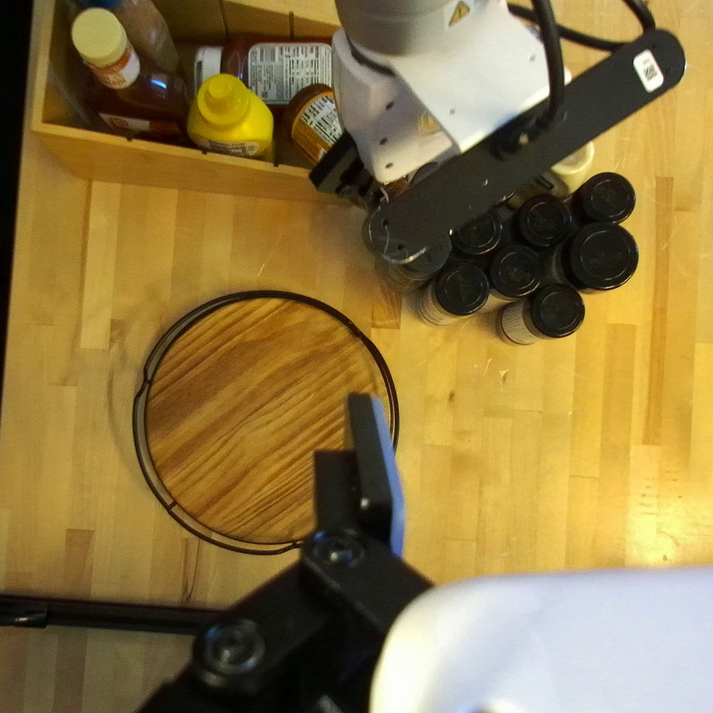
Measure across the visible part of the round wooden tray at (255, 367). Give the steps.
True size ≈ 24.4 cm
Opposite edges: (166, 507), (345, 318)
Apparent size = √((345 − 166)² + (507 − 318)²) = 260 px
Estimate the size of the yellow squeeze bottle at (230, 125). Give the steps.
True size ≈ 6.2 cm
Opposite edges: (225, 153), (239, 80)
Apparent size = √((239 − 225)² + (153 − 80)²) = 74 px
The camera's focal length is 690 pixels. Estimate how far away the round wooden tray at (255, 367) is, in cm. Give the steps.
Depth = focal length × true size ÷ apparent size = 690 × 24.4 ÷ 260 = 64.8 cm
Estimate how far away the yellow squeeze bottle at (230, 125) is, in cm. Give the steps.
Depth = focal length × true size ÷ apparent size = 690 × 6.2 ÷ 74 = 57.8 cm
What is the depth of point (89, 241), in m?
0.680
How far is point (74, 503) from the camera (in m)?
0.673
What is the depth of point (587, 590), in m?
0.079
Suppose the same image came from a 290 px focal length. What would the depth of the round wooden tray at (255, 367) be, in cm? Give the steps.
Depth = focal length × true size ÷ apparent size = 290 × 24.4 ÷ 260 = 27.2 cm
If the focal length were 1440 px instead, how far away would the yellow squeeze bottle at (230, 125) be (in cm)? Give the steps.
Depth = focal length × true size ÷ apparent size = 1440 × 6.2 ÷ 74 = 120.6 cm
